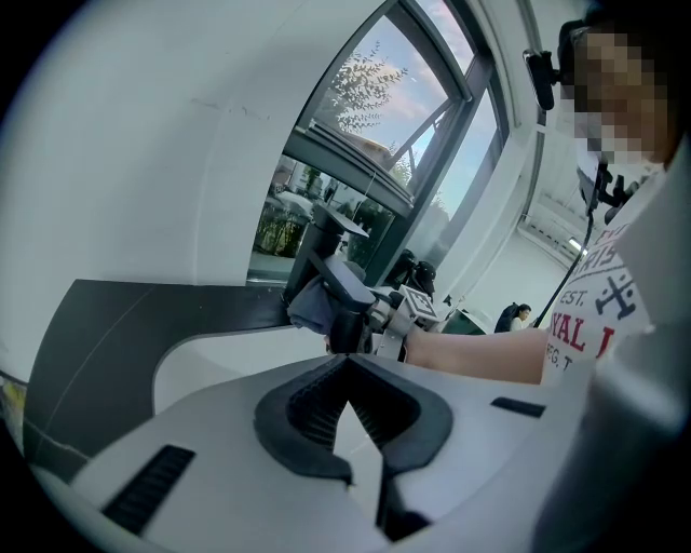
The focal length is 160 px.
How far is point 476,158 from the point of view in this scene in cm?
104.5

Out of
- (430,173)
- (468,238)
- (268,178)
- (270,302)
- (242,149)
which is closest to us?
(242,149)

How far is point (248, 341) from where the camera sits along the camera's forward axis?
0.666ft

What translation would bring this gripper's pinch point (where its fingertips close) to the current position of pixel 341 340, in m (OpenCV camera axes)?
(-0.014, 0.042, 0.116)

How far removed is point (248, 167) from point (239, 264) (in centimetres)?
16.8

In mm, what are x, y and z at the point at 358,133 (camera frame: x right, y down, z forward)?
(52, -564, 528)

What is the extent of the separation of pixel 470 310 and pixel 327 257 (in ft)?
13.133

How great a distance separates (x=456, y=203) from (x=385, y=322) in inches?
66.21

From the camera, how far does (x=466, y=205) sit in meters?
1.372

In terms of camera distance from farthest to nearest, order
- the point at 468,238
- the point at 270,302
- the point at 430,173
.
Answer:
1. the point at 468,238
2. the point at 430,173
3. the point at 270,302

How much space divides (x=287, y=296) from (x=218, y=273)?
138mm

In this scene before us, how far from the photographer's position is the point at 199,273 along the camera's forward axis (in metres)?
0.233

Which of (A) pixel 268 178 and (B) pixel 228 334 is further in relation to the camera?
(A) pixel 268 178

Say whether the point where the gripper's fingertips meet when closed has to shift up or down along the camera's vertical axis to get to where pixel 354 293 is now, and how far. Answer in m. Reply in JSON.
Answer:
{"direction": "up", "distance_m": 0.032}

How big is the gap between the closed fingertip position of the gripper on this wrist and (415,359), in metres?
0.136

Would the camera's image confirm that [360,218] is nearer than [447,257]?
Yes

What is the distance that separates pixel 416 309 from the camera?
223 millimetres

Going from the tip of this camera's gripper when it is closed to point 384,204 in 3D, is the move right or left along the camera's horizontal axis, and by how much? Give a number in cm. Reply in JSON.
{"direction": "right", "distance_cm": 18.3}

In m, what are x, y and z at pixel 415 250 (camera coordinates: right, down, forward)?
(0.673, -0.243, 1.510)

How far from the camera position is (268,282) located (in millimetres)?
713

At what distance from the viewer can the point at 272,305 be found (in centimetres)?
27.5

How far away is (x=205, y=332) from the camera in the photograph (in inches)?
6.81

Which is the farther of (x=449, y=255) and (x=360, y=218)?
(x=449, y=255)

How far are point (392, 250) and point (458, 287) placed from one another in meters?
1.870

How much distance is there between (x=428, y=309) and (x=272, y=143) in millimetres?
347

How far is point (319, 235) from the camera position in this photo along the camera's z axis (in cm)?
22.7

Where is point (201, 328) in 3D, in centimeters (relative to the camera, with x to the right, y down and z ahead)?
(-19.5, 7.3, 17.2)
